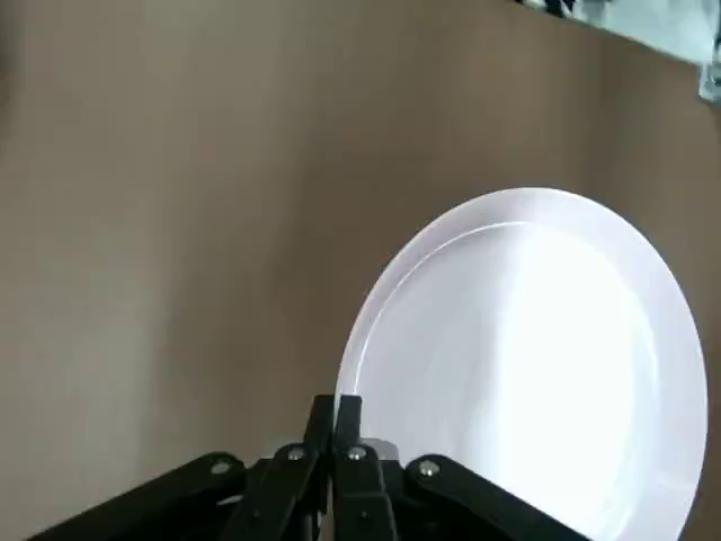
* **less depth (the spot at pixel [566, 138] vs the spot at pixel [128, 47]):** The spot at pixel [128, 47].
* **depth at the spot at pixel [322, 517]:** 12.8cm.
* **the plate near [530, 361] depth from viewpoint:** 19.3cm.
